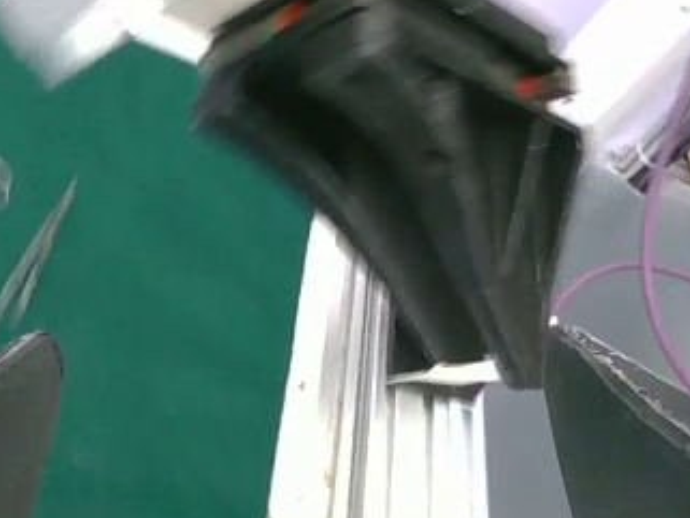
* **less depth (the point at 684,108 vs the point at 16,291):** The point at 16,291
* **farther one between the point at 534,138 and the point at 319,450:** The point at 319,450
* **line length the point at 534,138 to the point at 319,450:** 13.8 inches
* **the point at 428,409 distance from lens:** 23.8 inches
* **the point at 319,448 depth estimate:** 21.6 inches
